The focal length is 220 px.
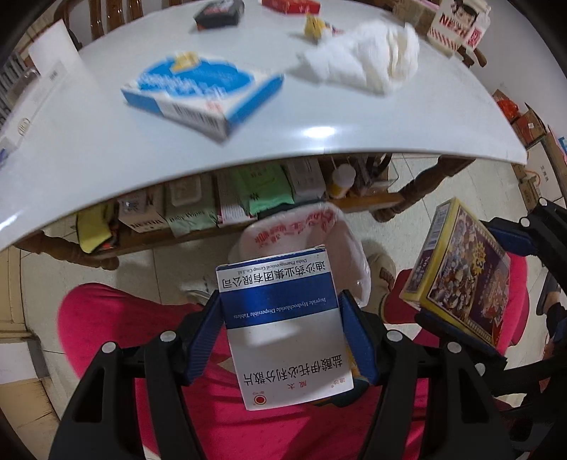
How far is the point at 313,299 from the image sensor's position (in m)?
0.11

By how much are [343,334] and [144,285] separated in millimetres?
660

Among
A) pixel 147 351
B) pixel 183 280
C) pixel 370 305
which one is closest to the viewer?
pixel 147 351

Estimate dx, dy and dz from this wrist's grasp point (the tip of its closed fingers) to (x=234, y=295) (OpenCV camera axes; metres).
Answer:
(-0.024, -0.006, -0.025)

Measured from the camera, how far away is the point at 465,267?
7.9 centimetres

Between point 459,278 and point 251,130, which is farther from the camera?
point 251,130

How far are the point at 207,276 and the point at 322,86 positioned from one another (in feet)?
1.86

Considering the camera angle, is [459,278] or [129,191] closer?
[459,278]

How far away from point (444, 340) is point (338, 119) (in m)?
0.15

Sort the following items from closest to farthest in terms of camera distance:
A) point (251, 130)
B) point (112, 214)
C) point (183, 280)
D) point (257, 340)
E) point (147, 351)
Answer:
1. point (147, 351)
2. point (257, 340)
3. point (251, 130)
4. point (112, 214)
5. point (183, 280)

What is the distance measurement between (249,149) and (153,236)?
41.5 centimetres

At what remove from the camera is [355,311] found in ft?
0.30

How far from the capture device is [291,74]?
0.14 m

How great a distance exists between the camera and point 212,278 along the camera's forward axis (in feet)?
1.94

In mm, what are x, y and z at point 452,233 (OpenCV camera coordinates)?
(83, -2, 82)

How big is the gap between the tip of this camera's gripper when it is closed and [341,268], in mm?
364

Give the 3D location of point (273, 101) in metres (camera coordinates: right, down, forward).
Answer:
(-0.006, -0.094, 0.129)

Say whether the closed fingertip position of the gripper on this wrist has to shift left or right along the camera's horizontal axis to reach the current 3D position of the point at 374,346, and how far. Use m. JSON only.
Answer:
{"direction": "right", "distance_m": 0.035}

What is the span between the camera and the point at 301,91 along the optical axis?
0.438 feet

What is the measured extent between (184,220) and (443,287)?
1.368 ft

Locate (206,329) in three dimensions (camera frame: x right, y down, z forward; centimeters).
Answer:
(-3.3, 4.1, 8.5)

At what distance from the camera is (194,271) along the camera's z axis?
0.59 m

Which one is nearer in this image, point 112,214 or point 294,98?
point 294,98

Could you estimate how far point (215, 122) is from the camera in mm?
97

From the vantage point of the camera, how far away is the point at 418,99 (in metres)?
0.15

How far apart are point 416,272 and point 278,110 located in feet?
0.42

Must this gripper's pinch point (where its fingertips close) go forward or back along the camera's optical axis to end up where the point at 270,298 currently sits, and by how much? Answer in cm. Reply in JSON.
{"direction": "back", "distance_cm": 2.5}
